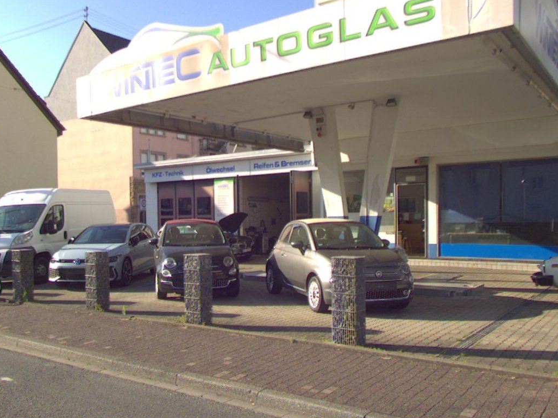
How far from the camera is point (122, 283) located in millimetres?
11968

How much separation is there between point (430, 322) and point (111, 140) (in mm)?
37131

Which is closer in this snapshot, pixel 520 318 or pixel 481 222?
pixel 520 318

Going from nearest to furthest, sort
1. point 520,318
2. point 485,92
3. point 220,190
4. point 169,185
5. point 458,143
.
point 520,318 < point 485,92 < point 458,143 < point 220,190 < point 169,185

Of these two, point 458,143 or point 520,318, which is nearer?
point 520,318

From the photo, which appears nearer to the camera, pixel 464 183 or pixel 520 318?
pixel 520 318

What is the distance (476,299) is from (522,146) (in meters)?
6.86

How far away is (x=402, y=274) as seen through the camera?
864 centimetres

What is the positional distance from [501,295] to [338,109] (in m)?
5.23

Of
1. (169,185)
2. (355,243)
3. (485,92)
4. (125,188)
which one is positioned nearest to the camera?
(355,243)

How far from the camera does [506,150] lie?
16.2 meters

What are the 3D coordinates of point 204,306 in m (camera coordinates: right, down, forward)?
(-1.06, 1.34, 7.58)

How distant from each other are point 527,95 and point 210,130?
7257 mm

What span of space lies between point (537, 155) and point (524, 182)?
0.76 m

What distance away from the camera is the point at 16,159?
31815mm

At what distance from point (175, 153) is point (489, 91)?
34.7 m

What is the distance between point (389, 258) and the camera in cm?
887

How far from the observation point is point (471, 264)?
53.0 feet

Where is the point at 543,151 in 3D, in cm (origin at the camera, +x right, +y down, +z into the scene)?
(702, -150, 1584)

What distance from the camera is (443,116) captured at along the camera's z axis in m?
14.7

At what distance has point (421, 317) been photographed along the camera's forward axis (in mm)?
8453

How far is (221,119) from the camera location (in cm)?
1354

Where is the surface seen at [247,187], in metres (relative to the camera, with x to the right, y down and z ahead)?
(-1.40, -0.92, 23.45)
